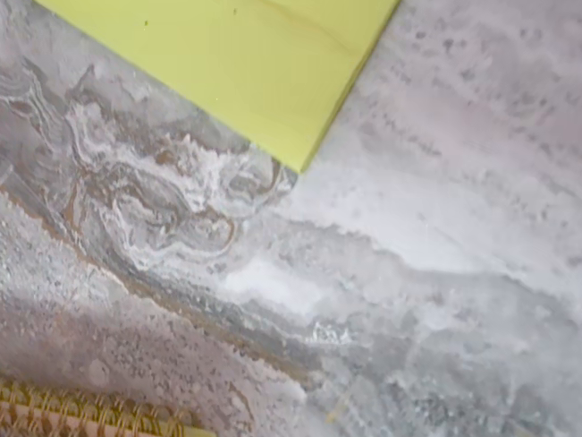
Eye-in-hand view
What's the distance from my viewpoint to the surface at (38, 409)? (in cm)
about 20.7 centimeters
I'd like the distance from the camera to the surface at (312, 423). (in cm)
about 20.0 centimeters
Is the distance from the camera to the surface at (73, 184) greater than the distance to the surface at (107, 409)? (Y/N)
Y
Give the depth of the surface at (332, 341) relative to the camera. (in cm)
about 19.9 centimeters
distance camera the surface at (462, 235)
(in cm)
about 18.8 centimeters
distance camera the surface at (362, 344)
(in cm)
about 19.6 centimeters
Now find how far the surface at (362, 344) is from the surface at (107, 409). (in cm)
about 9.0 centimeters
